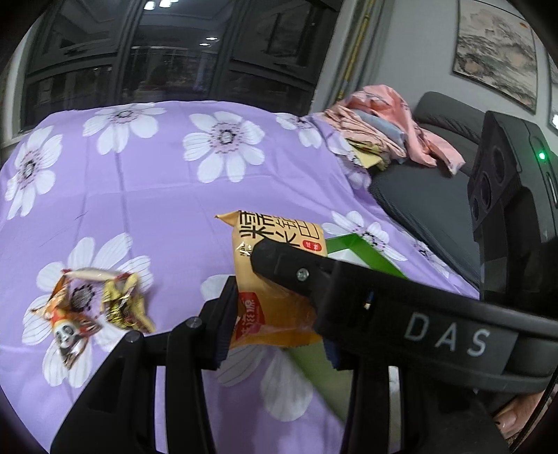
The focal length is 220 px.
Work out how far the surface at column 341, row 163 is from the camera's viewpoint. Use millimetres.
680 millimeters
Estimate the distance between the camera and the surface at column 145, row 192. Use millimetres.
413 millimeters
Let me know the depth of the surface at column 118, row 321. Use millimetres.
164 millimeters
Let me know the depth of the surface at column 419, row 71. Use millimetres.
843 millimeters
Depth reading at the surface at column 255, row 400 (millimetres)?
165 millimeters
